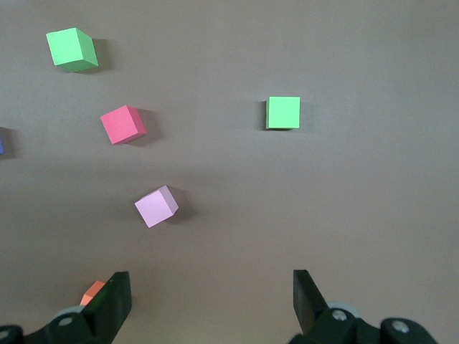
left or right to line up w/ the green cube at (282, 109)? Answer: right
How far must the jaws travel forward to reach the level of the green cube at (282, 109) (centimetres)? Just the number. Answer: 39.4
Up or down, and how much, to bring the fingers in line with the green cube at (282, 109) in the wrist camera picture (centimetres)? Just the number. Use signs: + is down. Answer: -13.9
